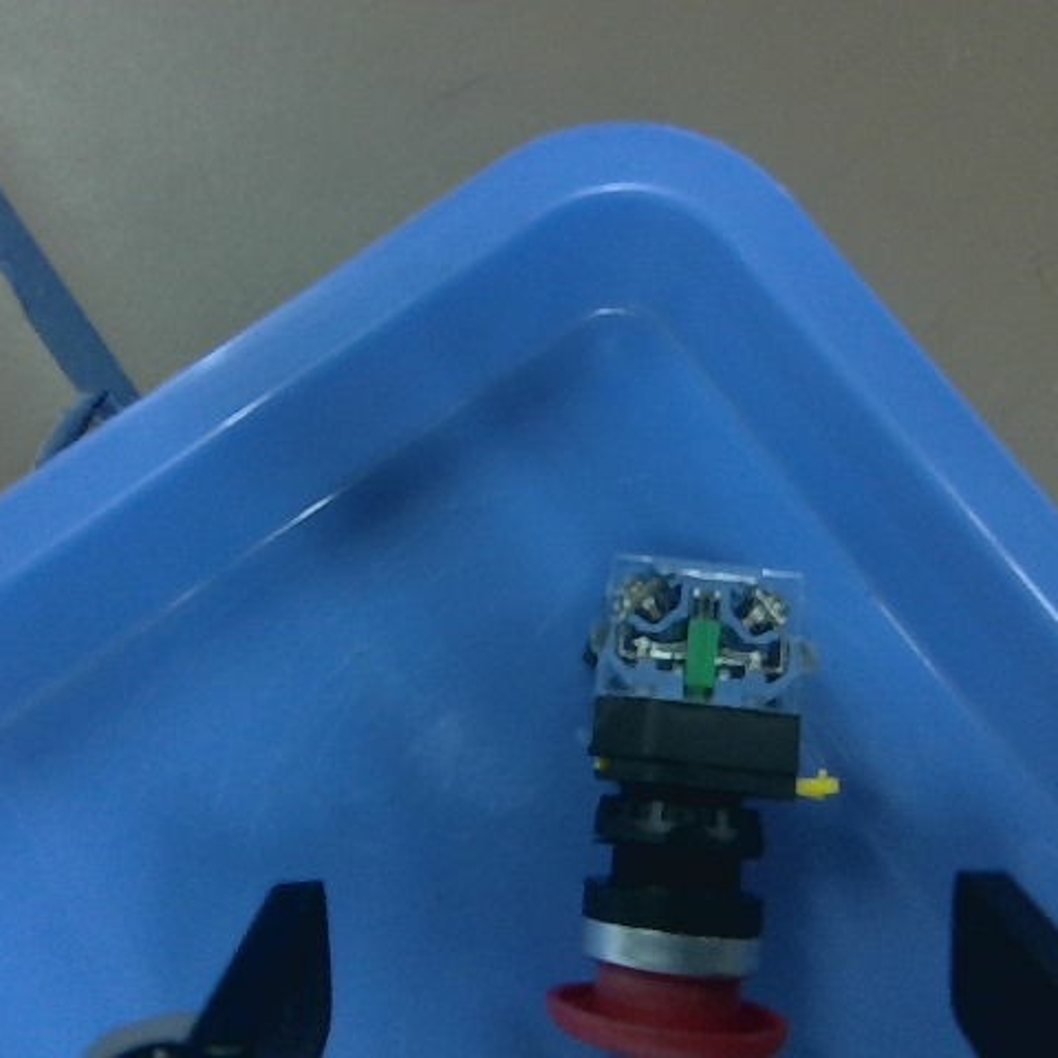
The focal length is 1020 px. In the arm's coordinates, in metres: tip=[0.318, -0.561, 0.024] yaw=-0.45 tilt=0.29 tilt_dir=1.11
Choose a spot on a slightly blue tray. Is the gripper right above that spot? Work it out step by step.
Slightly blue tray: pixel (261, 640)
Where the gripper would land: (631, 898)
Offset right in the picture ≈ -0.066 m
Offset up in the picture ≈ 0.042 m
Picture right, in the arm's axes = (cos(yaw), sin(yaw)) = (cos(-0.45), sin(-0.45)) = (0.900, -0.435)
Picture up, in the arm's axes = (-sin(yaw), cos(yaw)) = (0.435, 0.900)
Move = offset right * picture right + offset up * picture up = -0.066 * (0.900, -0.435) + 0.042 * (0.435, 0.900) = (-0.041, 0.067) m
New position = tip + move = (0.318, -0.561) + (-0.041, 0.067) = (0.277, -0.494) m
Length of the move = sqrt((-0.041)^2 + 0.067^2) = 0.079 m
Lined up (within 0.02 m)? 0.079 >= 0.02, so no
